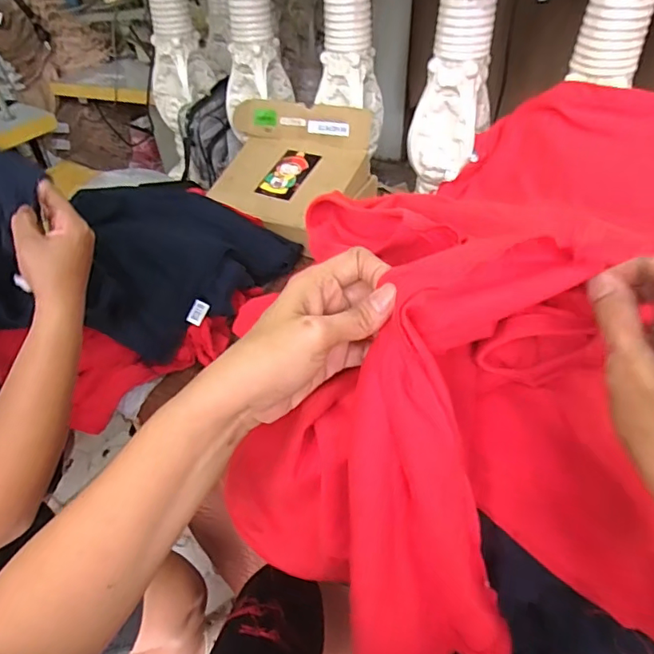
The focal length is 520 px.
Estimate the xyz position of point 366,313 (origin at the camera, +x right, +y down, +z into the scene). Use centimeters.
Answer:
(2.3, -0.8, 30.8)

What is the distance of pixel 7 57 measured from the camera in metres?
1.509

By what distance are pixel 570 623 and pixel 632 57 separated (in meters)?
0.732

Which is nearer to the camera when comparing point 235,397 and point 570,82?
point 235,397

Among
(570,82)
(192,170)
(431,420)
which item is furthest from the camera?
(192,170)

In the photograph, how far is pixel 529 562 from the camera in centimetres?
38.4

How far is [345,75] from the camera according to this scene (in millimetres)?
927

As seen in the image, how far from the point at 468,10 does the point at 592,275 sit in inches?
26.06

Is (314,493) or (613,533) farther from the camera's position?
(314,493)

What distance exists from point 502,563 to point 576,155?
60.3 centimetres

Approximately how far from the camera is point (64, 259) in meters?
0.474

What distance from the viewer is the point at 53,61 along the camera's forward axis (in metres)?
1.610

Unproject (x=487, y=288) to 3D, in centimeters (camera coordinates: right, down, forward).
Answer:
(9.1, -2.2, 30.1)

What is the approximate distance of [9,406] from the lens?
1.501 feet

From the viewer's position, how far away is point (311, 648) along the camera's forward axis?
0.609 m

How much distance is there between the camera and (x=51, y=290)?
0.470 meters

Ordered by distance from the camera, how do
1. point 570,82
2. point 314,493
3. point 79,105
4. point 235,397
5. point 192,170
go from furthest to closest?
point 79,105 → point 192,170 → point 570,82 → point 314,493 → point 235,397

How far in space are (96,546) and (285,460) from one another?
163 mm

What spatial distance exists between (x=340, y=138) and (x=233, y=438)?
78.7 centimetres

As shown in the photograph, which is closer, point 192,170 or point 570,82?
point 570,82

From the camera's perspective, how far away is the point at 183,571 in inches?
27.94

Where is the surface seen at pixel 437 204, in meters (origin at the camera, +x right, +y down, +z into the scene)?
(0.104, -0.117, 0.503)

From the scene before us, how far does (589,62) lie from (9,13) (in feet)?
5.240
